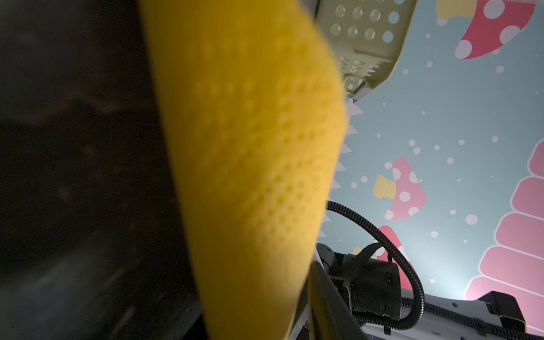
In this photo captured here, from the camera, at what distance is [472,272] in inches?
23.86

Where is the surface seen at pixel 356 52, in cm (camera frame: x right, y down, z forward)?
(7.7, -9.9, 18.1)

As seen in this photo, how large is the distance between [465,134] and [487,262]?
0.386m

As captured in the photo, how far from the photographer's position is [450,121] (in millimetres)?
567

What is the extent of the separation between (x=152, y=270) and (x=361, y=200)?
2.261 ft

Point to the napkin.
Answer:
[250,147]

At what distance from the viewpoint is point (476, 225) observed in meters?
0.586

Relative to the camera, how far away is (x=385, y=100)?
596mm

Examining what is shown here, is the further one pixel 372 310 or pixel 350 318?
pixel 372 310

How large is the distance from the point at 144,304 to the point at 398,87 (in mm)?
721

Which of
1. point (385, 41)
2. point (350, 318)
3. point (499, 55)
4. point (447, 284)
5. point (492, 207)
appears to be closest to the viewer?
point (350, 318)

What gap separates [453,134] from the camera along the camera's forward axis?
0.569 m

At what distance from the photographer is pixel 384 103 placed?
59.7 cm

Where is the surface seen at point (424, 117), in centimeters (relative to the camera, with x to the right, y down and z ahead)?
(45.4, -13.3, 57.9)

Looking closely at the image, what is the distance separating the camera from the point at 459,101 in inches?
21.88

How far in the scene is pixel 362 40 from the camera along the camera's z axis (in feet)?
0.580

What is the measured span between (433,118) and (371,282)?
56.8cm

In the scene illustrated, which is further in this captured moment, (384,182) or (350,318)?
(384,182)
